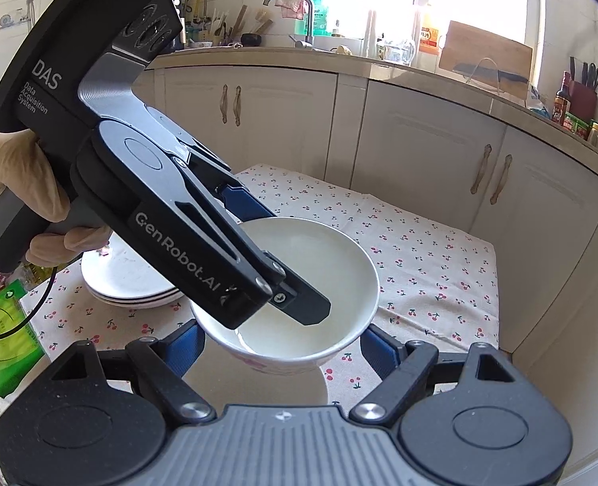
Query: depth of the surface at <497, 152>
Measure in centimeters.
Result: 60.3 cm or so.
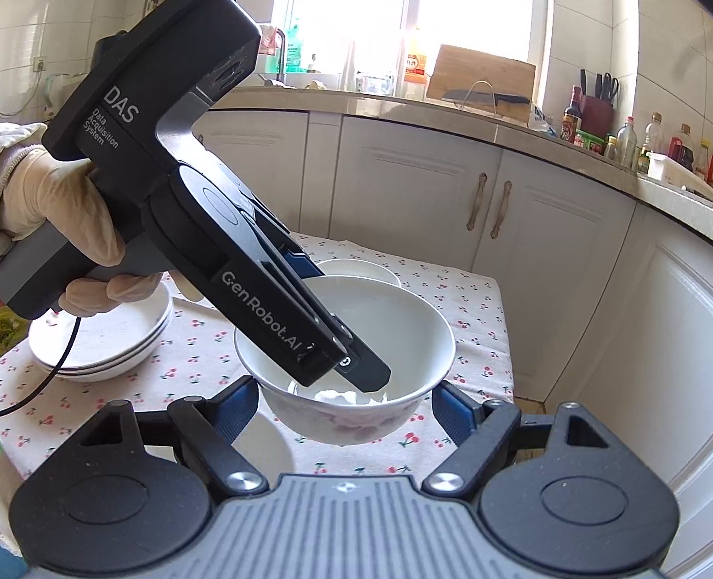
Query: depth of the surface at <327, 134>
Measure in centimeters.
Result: 77.3 cm or so.
